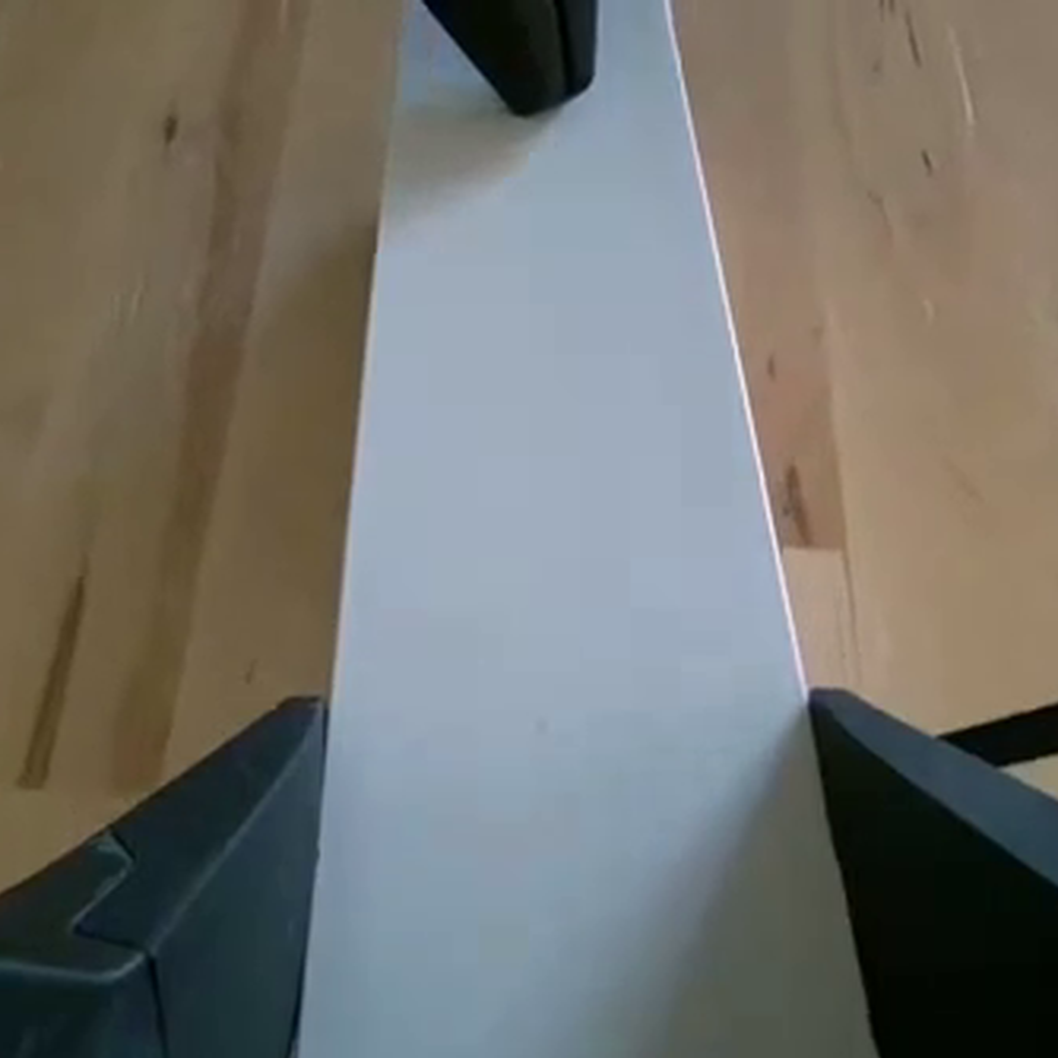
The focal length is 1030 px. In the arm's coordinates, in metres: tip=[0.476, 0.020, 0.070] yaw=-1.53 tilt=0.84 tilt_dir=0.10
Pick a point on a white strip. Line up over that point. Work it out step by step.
White strip: at (587, 977)
Where the gripper would land: (578, 748)
Offset right in the image ≈ -0.001 m
Offset up in the image ≈ -0.024 m
Image right, in the arm's axes = (cos(yaw), sin(yaw)) = (cos(-1.53), sin(-1.53)) = (0.041, -0.999)
Image up, in the arm's axes = (-sin(yaw), cos(yaw)) = (0.999, 0.041)
Move = offset right × image right + offset up × image up = -0.001 × (0.041, -0.999) + (-0.024) × (0.999, 0.041) = (-0.024, 0.000) m
Target = tip + move = (0.476, 0.020) + (-0.024, 0.000) = (0.452, 0.020) m
Length of the move = √((-0.024)² + 0.000²) = 0.024 m
Lined up to begin with (within 0.02 m)? 0.024 ≥ 0.02, so no
